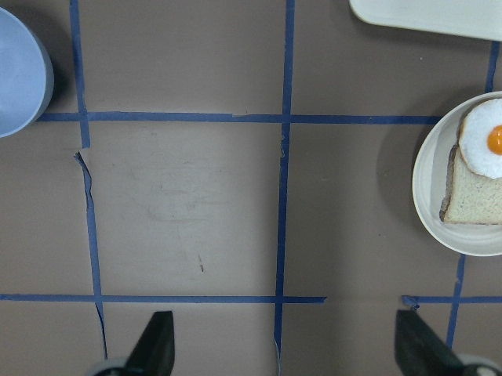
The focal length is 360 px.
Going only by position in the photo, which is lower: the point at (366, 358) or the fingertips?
the point at (366, 358)
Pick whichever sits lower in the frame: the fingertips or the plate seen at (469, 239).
the fingertips
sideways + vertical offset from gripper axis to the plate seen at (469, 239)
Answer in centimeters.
26.0 cm right, then 4.0 cm down
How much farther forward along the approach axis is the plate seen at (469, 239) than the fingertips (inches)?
11.8 in
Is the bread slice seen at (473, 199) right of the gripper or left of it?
right
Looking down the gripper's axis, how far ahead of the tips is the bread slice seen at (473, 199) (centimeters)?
28.6 cm
